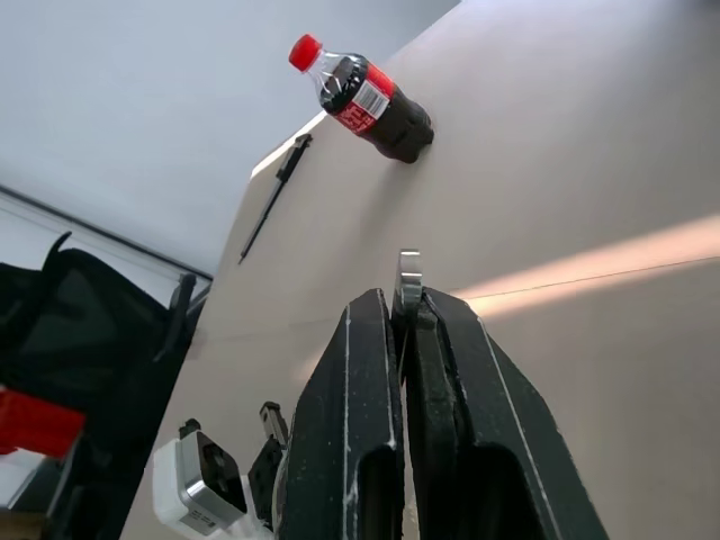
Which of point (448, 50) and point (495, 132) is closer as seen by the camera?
point (495, 132)

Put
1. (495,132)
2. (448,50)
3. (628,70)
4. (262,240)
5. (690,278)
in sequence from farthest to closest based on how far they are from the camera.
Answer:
(262,240)
(448,50)
(495,132)
(628,70)
(690,278)

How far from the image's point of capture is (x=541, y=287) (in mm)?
261

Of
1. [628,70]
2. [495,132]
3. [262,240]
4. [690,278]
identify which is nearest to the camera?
[690,278]

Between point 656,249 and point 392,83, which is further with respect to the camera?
point 392,83

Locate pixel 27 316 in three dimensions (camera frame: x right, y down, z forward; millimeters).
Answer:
(-791, 117, 1053)

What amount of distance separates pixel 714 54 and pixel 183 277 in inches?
40.79

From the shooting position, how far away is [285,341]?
48.9 centimetres

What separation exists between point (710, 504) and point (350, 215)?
376 mm

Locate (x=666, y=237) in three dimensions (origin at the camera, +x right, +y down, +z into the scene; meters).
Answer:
(0.155, -0.015, 0.215)

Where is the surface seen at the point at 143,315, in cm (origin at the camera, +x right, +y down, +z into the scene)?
(-53.1, 11.9, 110.5)

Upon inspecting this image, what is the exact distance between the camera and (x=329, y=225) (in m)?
0.511

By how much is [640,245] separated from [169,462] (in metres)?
0.269

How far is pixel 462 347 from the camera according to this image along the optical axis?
0.070 m

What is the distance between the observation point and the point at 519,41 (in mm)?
375

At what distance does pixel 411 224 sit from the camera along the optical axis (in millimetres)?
393

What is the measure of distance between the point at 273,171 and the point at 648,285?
63.9 centimetres

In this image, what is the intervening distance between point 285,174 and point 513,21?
39.5 centimetres

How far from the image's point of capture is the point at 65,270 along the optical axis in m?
1.034

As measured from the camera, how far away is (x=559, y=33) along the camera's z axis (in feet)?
1.104

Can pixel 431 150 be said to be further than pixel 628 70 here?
Yes

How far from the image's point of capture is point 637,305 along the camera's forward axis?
0.215 metres

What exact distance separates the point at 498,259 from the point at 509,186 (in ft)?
0.190
